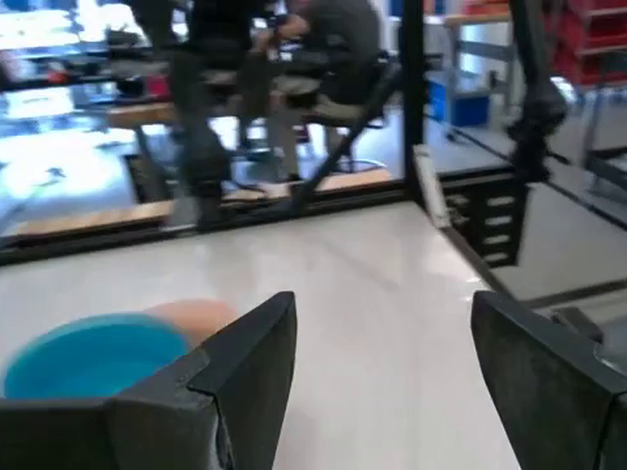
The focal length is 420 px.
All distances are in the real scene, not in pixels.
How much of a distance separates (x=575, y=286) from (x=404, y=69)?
1.730 metres

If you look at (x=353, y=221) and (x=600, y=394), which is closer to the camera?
(x=600, y=394)

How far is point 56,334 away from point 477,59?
436.2 cm

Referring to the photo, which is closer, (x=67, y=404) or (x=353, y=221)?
(x=67, y=404)

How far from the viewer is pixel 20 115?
150.48 inches

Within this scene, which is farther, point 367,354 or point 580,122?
point 580,122

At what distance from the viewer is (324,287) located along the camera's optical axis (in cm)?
57.2

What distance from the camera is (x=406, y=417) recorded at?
0.372 metres

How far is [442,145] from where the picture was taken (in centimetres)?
363.1

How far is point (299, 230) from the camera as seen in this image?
73.5 centimetres

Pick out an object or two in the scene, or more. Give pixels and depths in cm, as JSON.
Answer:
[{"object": "blue bowl", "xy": [94, 355], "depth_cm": 35.0}]

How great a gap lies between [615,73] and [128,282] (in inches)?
107.49

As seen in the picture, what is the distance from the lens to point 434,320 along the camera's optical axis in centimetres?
48.9

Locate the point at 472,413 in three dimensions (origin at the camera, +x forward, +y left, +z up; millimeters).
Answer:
(367, -142, -160)

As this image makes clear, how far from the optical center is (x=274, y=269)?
626mm

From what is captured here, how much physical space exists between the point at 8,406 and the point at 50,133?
181.36 inches

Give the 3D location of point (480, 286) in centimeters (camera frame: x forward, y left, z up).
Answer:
(53.8, -21.8, -6.7)

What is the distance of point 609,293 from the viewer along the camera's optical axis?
1.830 m
